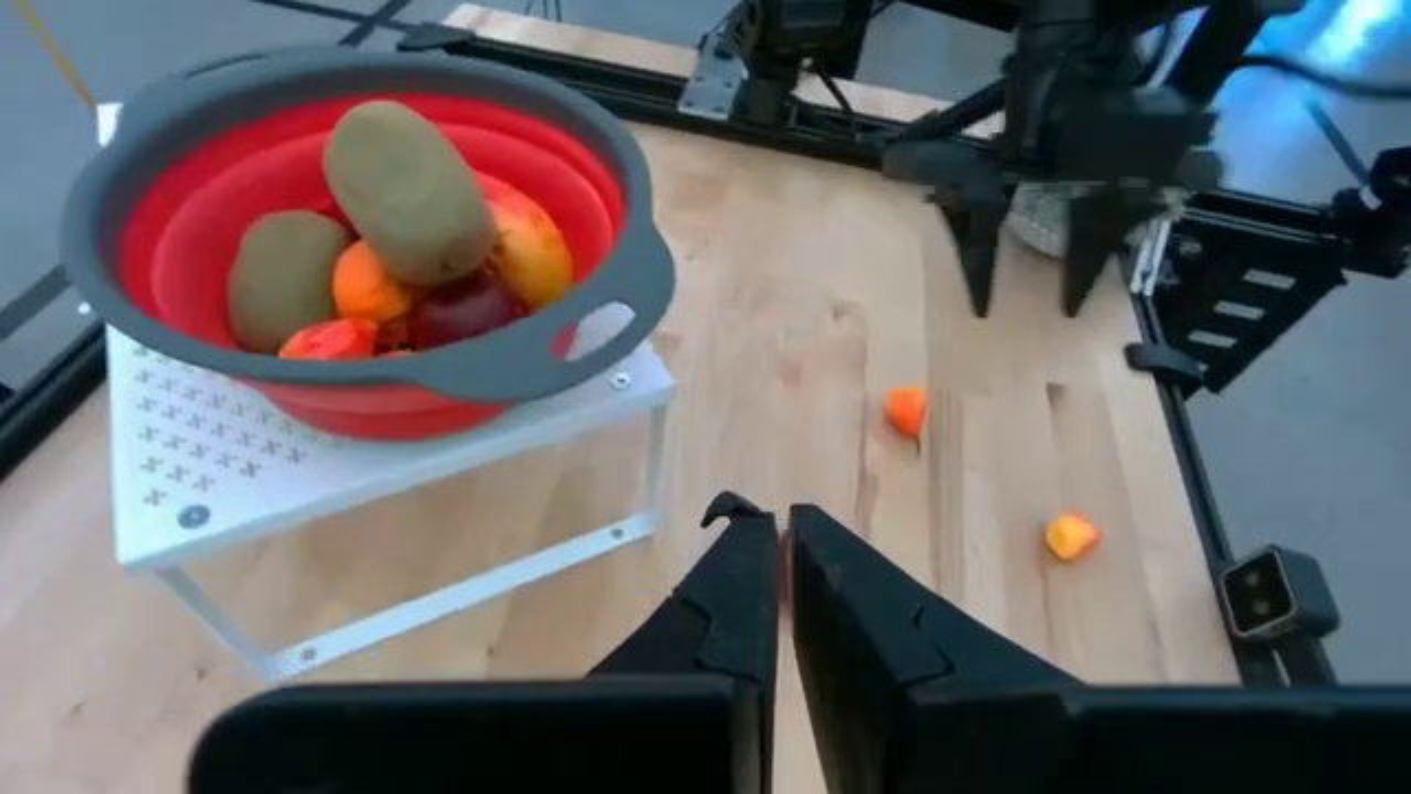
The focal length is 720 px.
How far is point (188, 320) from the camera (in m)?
0.252
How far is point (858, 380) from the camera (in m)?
0.528
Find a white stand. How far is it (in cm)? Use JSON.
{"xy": [228, 473], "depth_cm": 26.9}
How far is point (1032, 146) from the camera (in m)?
0.381
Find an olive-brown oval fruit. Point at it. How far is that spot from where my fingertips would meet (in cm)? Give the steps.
Where the fingertips would meet: at (777, 528), depth ≈ 11.0 cm
Olive-brown oval fruit: at (400, 175), depth ≈ 24.5 cm
Forward = object depth − fingertip depth = 24.5 − 11.0 = 13.5 cm
Right of the fingertips ≈ -11.8 cm
Down from the fingertips ≈ -9.8 cm
Distance = √(forward² + right² + down²) = √(13.5² + (-11.8)² + (-9.8)²) = 20.4 cm
